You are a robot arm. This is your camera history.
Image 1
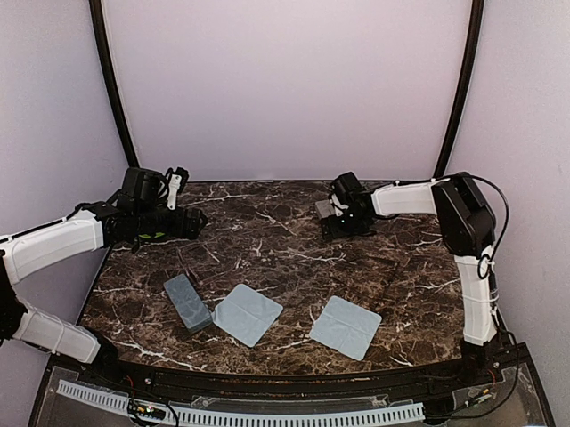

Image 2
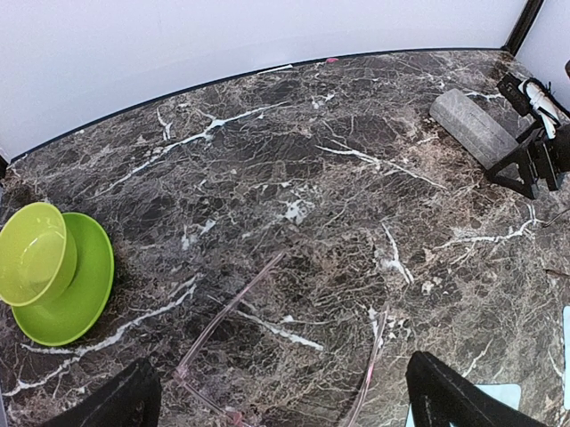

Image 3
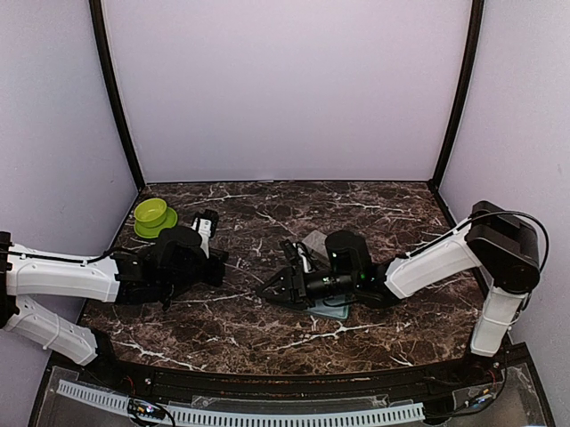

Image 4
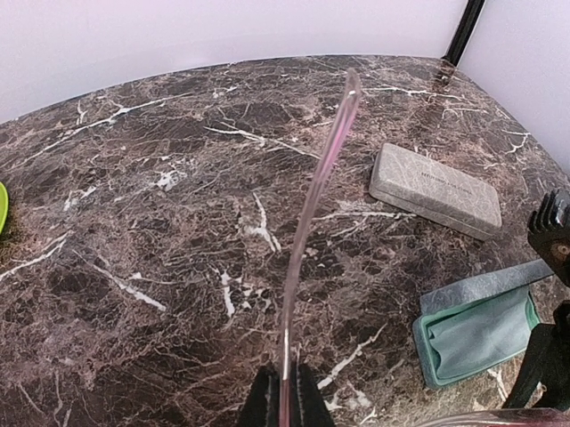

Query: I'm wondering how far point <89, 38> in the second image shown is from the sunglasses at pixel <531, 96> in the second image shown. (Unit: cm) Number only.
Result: 56
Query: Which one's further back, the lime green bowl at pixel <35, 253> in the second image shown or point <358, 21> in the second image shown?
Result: point <358, 21> in the second image shown
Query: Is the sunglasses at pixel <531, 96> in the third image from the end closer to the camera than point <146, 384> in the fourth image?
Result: No
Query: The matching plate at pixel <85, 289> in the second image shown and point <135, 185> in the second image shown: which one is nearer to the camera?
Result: matching plate at pixel <85, 289> in the second image shown
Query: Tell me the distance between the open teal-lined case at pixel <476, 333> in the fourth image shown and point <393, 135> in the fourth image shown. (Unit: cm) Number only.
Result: 28
